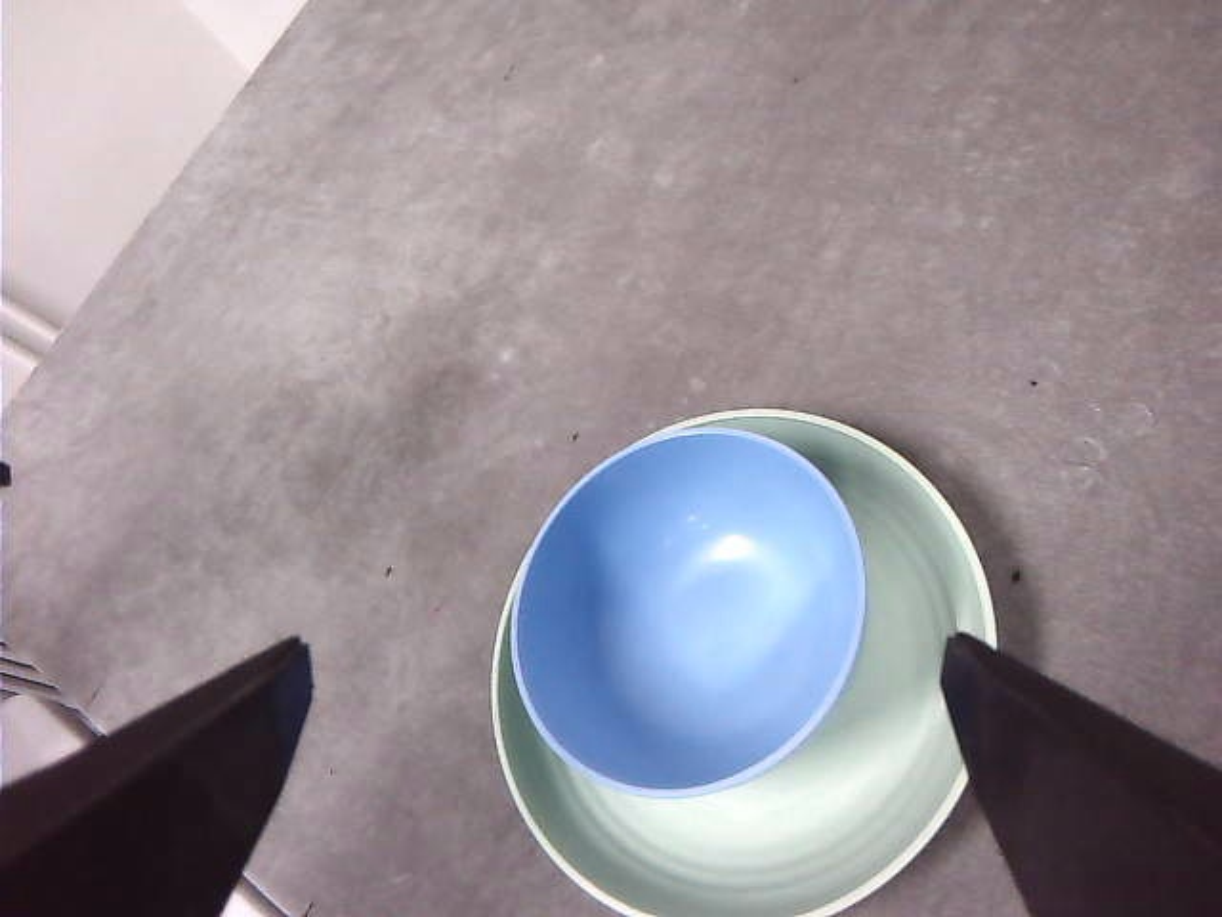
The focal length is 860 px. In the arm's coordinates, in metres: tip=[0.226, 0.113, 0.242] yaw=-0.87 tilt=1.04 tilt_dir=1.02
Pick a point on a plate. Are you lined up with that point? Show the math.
Plate: pixel (900, 767)
Where the gripper would land if lowered vertically: (934, 882)
Gap right in the image ~ -0.005 m
Gap up in the image ~ 0.037 m
Image right, in the arm's axes = (cos(yaw), sin(yaw)) = (cos(-0.87), sin(-0.87)) = (0.645, -0.764)
Image up, in the arm's axes = (-sin(yaw), cos(yaw)) = (0.764, 0.645)
Move = gap right * image right + gap up * image up = -0.005 * (0.645, -0.764) + 0.037 * (0.764, 0.645) = (0.025, 0.028) m
Goal = tip + move = (0.226, 0.113) + (0.025, 0.028) = (0.251, 0.141) m
Length of the move = sqrt(0.025**2 + 0.028**2) = 0.038 m
Lined up (within 0.02 m)? 0.038 >= 0.02, so no
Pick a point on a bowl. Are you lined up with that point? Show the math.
Bowl: pixel (688, 606)
Where the gripper would land if lowered vertically: (934, 882)
Gap right in the image ~ -0.079 m
Gap up in the image ~ 0.107 m
Image right, in the arm's axes = (cos(yaw), sin(yaw)) = (cos(-0.87), sin(-0.87)) = (0.645, -0.764)
Image up, in the arm's axes = (-sin(yaw), cos(yaw)) = (0.764, 0.645)
Move = gap right * image right + gap up * image up = -0.079 * (0.645, -0.764) + 0.107 * (0.764, 0.645) = (0.031, 0.129) m
Goal = tip + move = (0.226, 0.113) + (0.031, 0.129) = (0.257, 0.242) m
Length of the move = sqrt(0.031**2 + 0.129**2) = 0.133 m
Lined up (within 0.02 m)? 0.133 >= 0.02, so no
